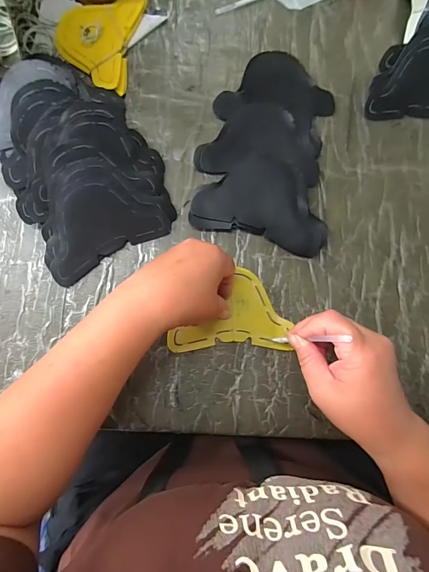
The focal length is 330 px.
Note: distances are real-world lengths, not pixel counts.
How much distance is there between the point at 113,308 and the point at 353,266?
0.271m

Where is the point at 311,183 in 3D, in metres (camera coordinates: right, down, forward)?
(0.110, -0.118, 0.387)

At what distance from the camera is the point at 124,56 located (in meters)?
0.381

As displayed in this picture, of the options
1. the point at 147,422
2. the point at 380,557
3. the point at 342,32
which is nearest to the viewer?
the point at 380,557

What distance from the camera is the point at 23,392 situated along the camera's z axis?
0.237m

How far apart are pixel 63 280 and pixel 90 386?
145 mm

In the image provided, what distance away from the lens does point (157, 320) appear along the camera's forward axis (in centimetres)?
25.7

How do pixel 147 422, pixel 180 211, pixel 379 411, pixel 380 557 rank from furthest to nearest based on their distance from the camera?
pixel 180 211 > pixel 147 422 > pixel 379 411 > pixel 380 557

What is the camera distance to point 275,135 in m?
0.383

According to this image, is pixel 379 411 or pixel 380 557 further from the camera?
pixel 379 411

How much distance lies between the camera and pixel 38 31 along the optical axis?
1.229ft

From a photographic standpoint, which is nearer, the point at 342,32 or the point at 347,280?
the point at 347,280

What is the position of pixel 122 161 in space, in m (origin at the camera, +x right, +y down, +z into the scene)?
(-0.101, -0.135, 0.346)

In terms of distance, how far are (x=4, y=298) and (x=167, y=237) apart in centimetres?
18.7

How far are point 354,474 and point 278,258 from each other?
0.248 metres

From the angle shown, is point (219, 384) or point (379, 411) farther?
point (219, 384)

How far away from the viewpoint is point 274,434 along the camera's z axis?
0.349 m

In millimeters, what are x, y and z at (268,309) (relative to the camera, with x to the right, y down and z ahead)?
(57, 24, 364)

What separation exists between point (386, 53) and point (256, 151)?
206mm

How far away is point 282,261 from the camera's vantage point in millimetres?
377

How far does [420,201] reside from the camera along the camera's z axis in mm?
403

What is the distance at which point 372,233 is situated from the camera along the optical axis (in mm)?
394

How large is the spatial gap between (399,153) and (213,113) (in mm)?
228
